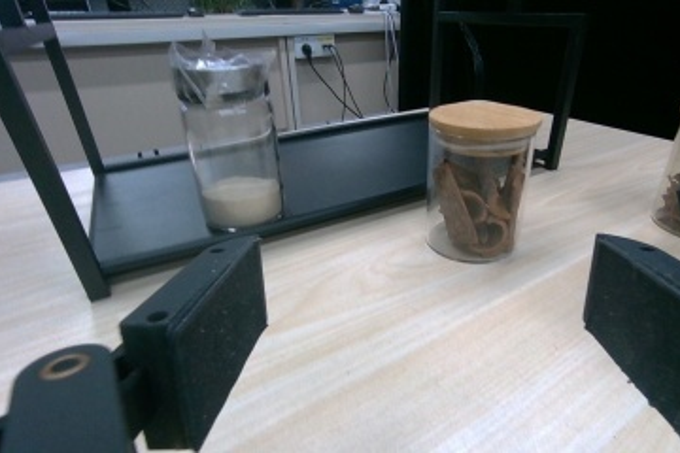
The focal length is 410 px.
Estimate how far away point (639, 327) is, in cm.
8.1
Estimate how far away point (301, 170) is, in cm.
38.5
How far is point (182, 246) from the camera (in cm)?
25.4
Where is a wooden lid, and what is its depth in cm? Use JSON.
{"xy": [476, 119], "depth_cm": 23.7}
